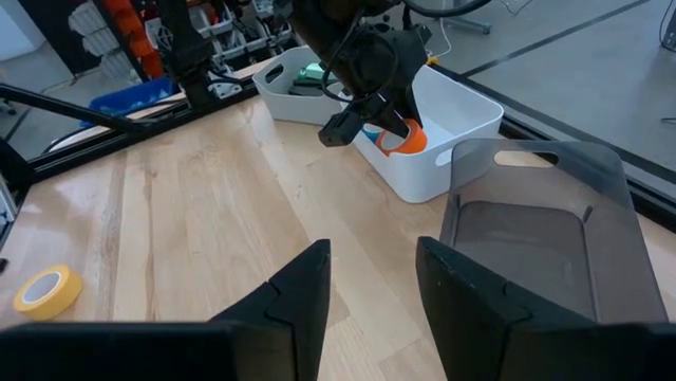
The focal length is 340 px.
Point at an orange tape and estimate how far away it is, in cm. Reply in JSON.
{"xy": [391, 143], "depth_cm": 40.7}
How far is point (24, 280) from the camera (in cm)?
45.5
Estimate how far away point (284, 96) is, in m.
0.578
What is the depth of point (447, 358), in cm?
8.2
